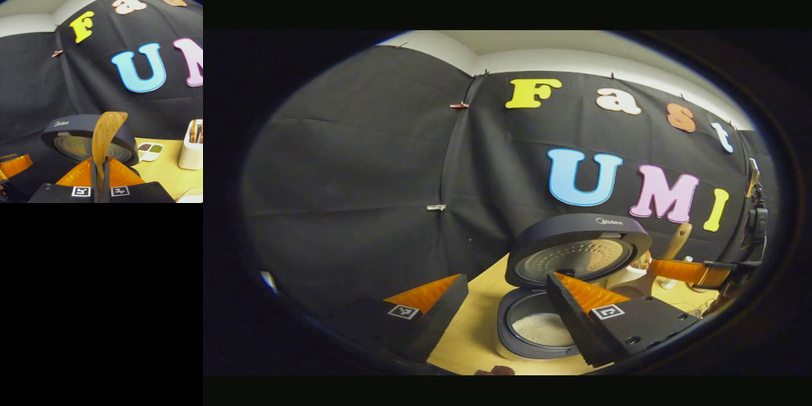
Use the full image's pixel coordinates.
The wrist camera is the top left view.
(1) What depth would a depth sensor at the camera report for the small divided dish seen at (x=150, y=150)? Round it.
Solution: 49 cm
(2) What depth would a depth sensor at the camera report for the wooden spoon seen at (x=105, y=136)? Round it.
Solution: 11 cm
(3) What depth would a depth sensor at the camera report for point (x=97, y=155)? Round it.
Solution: 11 cm
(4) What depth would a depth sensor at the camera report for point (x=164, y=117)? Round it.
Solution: 62 cm
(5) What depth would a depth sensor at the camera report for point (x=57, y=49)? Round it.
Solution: 99 cm
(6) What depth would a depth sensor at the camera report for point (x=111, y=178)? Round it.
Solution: 8 cm
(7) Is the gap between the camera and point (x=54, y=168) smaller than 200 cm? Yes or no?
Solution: Yes
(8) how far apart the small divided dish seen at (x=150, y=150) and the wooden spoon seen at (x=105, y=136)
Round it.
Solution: 52 cm
